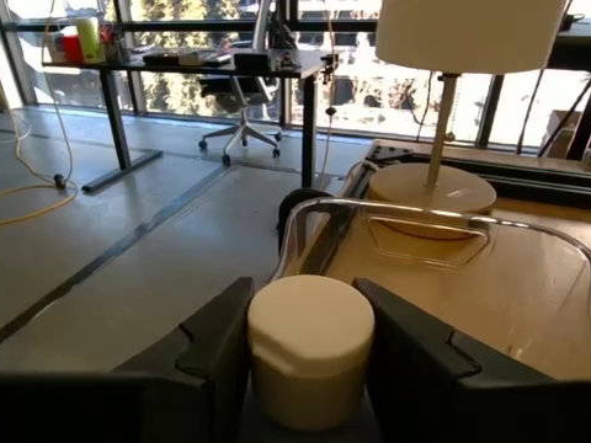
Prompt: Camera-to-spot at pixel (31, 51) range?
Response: 380 cm

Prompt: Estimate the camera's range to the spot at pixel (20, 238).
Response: 195 cm

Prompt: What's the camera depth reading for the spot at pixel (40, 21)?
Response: 367 cm

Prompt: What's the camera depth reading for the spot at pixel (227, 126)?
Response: 346 cm

